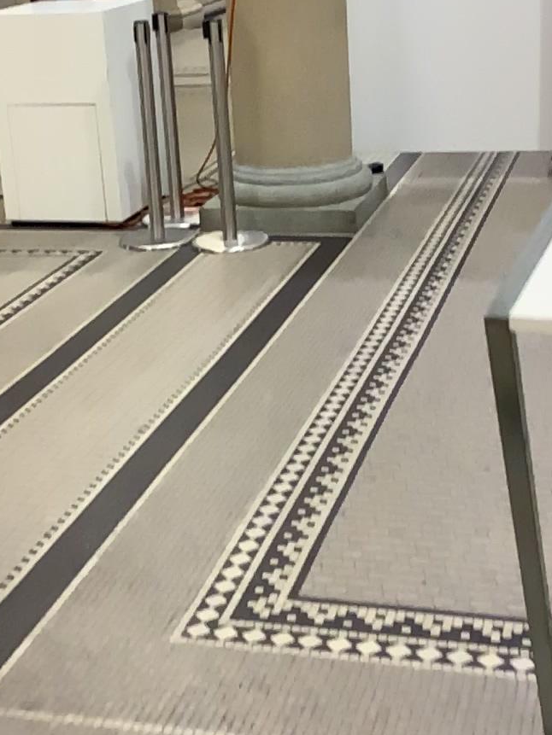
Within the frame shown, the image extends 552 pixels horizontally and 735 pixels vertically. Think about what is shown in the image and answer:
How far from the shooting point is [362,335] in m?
4.55

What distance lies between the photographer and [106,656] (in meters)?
2.85

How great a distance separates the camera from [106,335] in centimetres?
471

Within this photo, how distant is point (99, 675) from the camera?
9.13ft

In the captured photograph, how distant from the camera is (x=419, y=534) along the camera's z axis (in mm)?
3251

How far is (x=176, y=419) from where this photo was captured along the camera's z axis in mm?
3979

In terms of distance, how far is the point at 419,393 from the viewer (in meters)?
4.07
